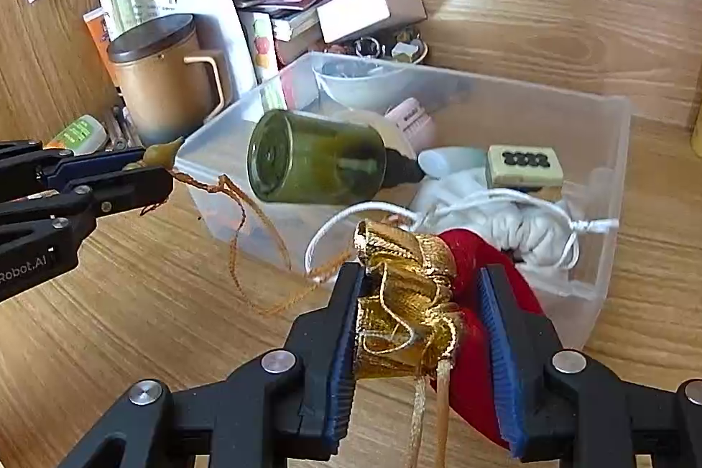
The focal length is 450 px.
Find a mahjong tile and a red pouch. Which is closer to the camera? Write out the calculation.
Mahjong tile: pixel (526, 163), depth ≈ 20.3 cm
Red pouch: pixel (470, 363), depth ≈ 10.1 cm
Depths: 10.1 < 20.3
Closer to the camera: red pouch
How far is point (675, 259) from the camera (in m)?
0.255
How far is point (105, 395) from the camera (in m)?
0.189
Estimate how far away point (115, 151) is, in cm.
18.7
